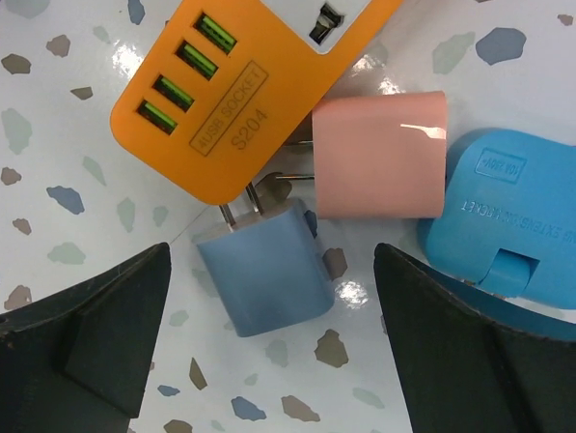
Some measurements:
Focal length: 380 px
After mirroring the image left-to-right, which would appear higher, the blue plug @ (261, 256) or the pink block @ (379, 145)? -> The pink block.
Which is safer from a crop that removes the top part of the photo, the pink block @ (379, 145) or the blue plug? -> The blue plug.
Would the pink block @ (379, 145) have to move leftward in the picture to reach its centre? -> Yes.
Dragging the pink block @ (379, 145) to the left in the image: toward the centre or away from the centre? -> Toward the centre.
